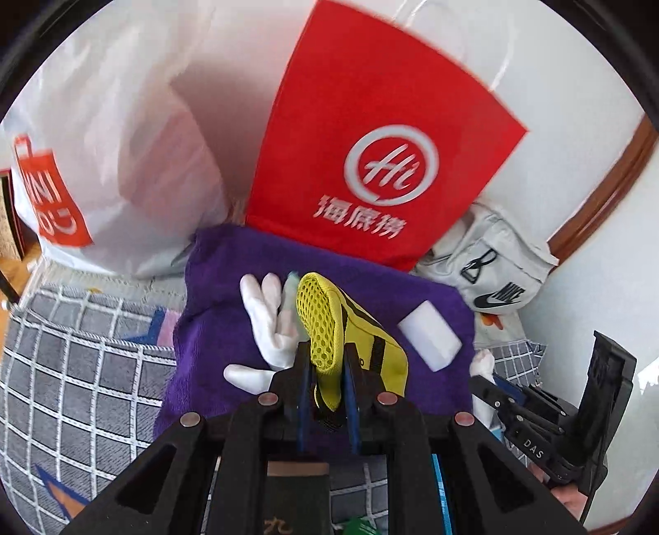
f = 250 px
1. depth check: the white glove seen at (268, 321) beyond the spot at (524, 234)? Answer yes or no.
No.
2. Please report the distance between the lens and the purple towel seen at (214, 296).
The purple towel seen at (214, 296) has a depth from the camera of 19.6 centimeters.
3. Please tell me the depth of the spot at (281, 394) as seen from the camera.
As far as I can tell, the spot at (281, 394) is 7.9 centimeters from the camera.
4. i need the depth for the spot at (442, 313)
The z-distance from the camera to the spot at (442, 313) is 32.6 centimeters.
5. Relative to the camera, is the spot at (487, 135) nearer than the spot at (239, 133)? Answer yes or no.
Yes.
6. How far away from the viewer does the spot at (505, 314) sit?
From the viewpoint of this photo, the spot at (505, 314) is 46.8 centimeters away.
